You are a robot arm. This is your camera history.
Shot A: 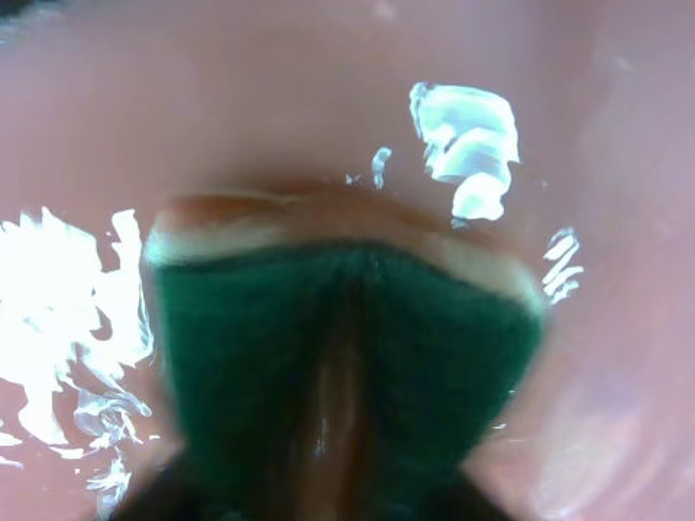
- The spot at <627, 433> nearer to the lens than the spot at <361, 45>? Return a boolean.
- False
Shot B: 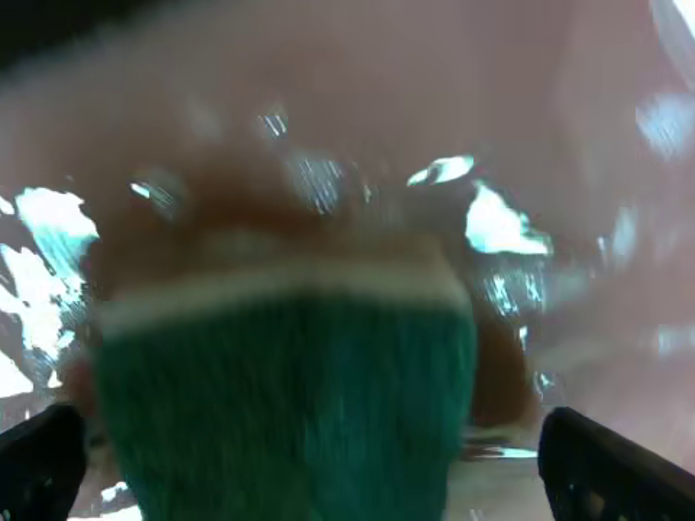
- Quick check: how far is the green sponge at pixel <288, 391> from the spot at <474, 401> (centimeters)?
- About 4.1 cm.
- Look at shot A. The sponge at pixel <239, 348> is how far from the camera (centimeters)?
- About 8.6 cm.
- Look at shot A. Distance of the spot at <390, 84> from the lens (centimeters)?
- About 7.7 cm.
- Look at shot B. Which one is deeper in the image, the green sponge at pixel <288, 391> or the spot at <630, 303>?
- The spot at <630, 303>.
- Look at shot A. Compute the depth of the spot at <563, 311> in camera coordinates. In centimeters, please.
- About 9.6 cm.
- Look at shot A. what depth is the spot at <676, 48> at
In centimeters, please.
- About 7.9 cm.
